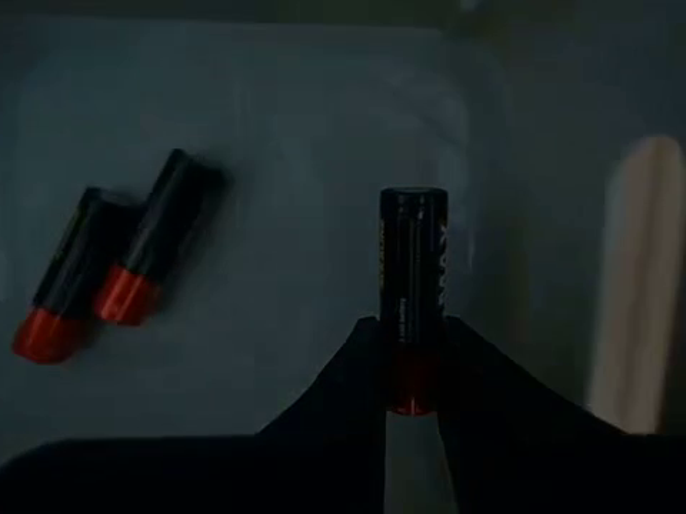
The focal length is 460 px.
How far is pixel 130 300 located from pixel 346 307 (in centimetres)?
5.7

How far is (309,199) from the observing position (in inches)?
5.02

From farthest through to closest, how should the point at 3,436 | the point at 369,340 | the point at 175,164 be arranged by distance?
1. the point at 3,436
2. the point at 175,164
3. the point at 369,340

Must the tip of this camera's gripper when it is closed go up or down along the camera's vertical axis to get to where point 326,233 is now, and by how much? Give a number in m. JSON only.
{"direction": "up", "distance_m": 0.027}

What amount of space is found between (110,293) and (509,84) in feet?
0.386

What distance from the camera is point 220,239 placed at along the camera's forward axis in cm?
13.1

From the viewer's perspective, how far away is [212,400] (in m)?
0.139

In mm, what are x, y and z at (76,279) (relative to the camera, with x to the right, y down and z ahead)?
(-68, 6, 122)

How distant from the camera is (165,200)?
0.119 meters

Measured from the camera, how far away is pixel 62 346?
0.128 metres

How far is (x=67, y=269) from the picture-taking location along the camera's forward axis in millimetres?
122

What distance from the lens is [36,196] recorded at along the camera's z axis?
0.432 feet

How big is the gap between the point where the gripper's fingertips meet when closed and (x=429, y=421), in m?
0.042

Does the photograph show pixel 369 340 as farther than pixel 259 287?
No

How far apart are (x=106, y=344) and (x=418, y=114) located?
4.33 inches

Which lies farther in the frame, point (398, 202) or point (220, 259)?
point (220, 259)

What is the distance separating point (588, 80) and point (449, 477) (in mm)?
121

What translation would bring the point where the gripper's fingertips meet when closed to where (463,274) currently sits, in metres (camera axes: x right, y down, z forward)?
(0.017, -0.015, 0.021)

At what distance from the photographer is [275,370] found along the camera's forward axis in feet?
0.447

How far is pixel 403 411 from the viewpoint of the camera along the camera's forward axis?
0.097 meters

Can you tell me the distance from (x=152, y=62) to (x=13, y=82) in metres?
0.037

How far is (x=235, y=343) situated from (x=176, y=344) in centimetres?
1.7

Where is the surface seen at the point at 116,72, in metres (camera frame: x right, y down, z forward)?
(-0.059, -0.048, 0.124)

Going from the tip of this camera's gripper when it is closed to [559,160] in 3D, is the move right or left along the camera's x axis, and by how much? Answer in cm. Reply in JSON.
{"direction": "right", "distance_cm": 4.2}

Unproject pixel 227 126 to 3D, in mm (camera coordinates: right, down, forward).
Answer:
(-30, -35, 125)

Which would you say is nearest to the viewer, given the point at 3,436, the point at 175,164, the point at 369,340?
the point at 369,340

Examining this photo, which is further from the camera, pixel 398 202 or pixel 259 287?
pixel 259 287
